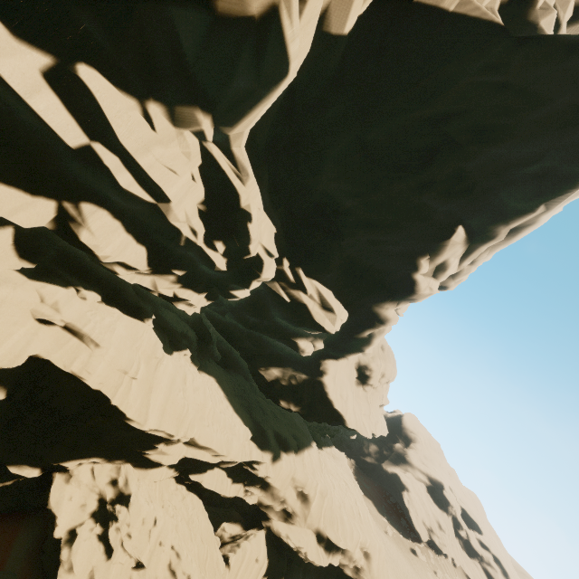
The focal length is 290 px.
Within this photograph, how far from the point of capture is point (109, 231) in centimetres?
908

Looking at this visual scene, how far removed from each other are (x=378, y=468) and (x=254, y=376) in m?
62.2

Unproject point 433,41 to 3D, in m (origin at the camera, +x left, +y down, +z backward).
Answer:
(-6.69, -11.51, -13.42)

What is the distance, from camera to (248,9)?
18.9ft

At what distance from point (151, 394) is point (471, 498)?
96.7 meters

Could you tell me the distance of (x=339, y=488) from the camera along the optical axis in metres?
29.4

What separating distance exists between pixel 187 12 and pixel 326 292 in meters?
15.4

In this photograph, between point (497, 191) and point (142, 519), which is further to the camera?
point (497, 191)

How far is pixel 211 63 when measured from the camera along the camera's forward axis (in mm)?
7180

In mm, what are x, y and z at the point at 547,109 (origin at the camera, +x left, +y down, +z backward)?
(-13655, -9494, -15305)

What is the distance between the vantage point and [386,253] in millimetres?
21234

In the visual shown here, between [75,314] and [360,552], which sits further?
[360,552]

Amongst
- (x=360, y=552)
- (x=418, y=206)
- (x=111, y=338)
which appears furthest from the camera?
(x=360, y=552)

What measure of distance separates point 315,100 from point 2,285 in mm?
14169

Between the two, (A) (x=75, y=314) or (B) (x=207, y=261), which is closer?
(A) (x=75, y=314)

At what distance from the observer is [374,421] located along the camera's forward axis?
90.0ft

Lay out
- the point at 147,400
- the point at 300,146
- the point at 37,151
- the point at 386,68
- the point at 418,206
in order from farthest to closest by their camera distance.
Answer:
the point at 418,206, the point at 300,146, the point at 386,68, the point at 147,400, the point at 37,151

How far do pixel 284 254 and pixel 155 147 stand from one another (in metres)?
10.3

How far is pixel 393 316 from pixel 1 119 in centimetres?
2387

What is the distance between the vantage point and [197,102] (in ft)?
27.1

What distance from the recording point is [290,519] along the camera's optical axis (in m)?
22.5

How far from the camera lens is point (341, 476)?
32.2 m

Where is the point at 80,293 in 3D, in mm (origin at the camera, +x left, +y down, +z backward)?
(8182, 160, -11359)
